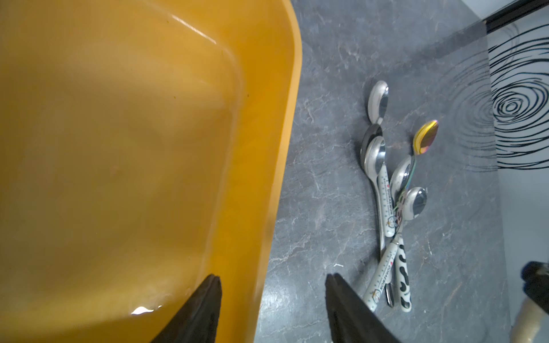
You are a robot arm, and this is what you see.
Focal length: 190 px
**Question:** What lateral offset do the fingertips have to make up to be aligned with the cow-patterned handle near (401, 269)?
**Answer:** With respect to the gripper tips, the lateral displacement of the cow-patterned handle near (401, 269) is 0.163 meters to the right.

**Question:** The spoon near (412, 203) sits on which side of the fingers, left or right?
**Answer:** Relative to the end effector, the spoon near (412, 203) falls on the right.

**Question:** How far must the end effector move forward until its tips are level with the cow-patterned handle near (401, 269)?
**Answer:** In the pointing direction, the distance still to close between the jaws and the cow-patterned handle near (401, 269) is 0.102 meters.

**Question:** How far should I advance the hand so its fingertips are level with the spoon near (412, 203)?
**Answer:** Only counting the approach direction, the spoon near (412, 203) is forward of the fingertip plane by 0.153 meters.

